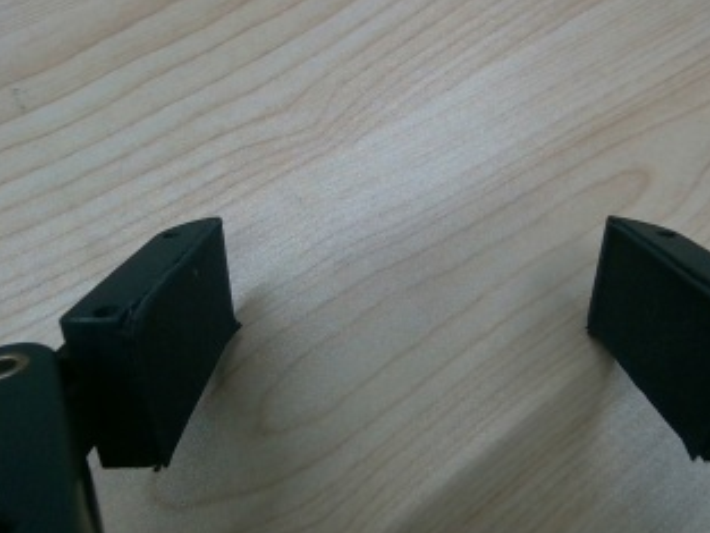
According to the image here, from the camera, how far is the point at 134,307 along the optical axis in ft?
0.213

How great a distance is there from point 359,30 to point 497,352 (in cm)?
9.5

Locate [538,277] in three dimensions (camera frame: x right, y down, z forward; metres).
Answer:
(0.040, 0.002, 0.104)

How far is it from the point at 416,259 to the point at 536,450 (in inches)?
1.76

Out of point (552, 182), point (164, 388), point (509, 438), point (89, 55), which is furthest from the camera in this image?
point (89, 55)

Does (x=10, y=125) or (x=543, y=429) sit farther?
(x=10, y=125)

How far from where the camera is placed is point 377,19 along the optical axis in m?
0.138

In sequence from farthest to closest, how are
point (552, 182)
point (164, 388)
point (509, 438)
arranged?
point (552, 182) → point (509, 438) → point (164, 388)

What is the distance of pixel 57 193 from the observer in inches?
4.61

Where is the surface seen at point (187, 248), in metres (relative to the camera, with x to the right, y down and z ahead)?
(-0.026, -0.003, 0.079)

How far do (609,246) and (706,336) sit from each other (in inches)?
0.98

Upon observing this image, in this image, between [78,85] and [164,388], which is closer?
[164,388]

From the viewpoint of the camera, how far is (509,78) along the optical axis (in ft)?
0.417

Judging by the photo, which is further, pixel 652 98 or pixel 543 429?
pixel 652 98

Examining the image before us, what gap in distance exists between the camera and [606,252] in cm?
8.7

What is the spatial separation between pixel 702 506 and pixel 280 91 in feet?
0.420

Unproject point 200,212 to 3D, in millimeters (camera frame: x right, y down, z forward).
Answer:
(-35, -12, 114)

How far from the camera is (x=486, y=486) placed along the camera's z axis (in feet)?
0.287

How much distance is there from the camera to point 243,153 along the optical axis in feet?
0.393

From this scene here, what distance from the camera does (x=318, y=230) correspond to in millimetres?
110

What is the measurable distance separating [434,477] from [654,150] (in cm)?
9.4

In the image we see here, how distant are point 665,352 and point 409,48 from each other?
9.9cm

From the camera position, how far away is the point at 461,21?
0.136 m
